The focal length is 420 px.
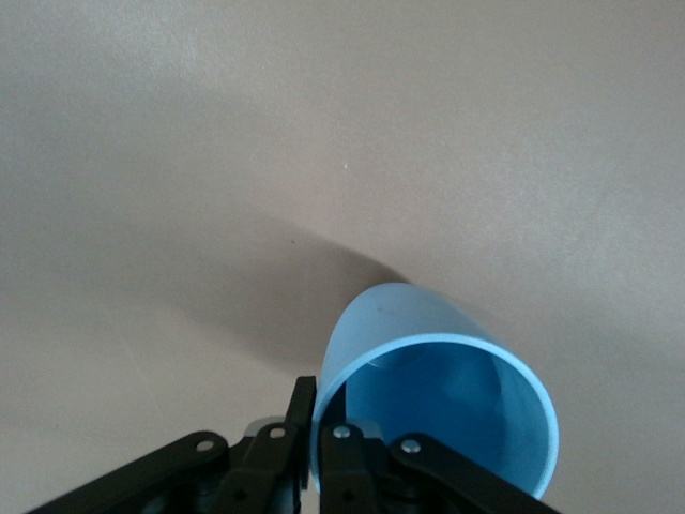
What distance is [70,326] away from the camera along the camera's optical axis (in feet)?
0.741

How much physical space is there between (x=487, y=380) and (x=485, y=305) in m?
0.053

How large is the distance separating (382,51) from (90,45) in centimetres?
13.8

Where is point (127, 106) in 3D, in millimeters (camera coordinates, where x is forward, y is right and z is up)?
(200, -106, 75)

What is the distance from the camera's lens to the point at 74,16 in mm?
191

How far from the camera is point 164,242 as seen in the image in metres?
0.215

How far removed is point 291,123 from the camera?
201 millimetres

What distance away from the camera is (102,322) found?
0.225 metres

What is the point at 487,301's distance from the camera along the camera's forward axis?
22.0 cm

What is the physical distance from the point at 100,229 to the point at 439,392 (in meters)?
0.190

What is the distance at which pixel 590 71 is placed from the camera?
7.64 inches

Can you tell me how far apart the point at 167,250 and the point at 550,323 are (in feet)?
0.680

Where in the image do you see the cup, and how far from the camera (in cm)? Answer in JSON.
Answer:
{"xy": [416, 320], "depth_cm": 13.6}

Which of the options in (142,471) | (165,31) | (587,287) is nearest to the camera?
(142,471)

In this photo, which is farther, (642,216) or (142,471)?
(642,216)

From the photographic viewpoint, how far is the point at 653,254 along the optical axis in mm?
213

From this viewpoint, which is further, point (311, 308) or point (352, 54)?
point (311, 308)

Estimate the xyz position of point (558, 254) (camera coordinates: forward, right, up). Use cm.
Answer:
(21.4, 11.0, 0.4)
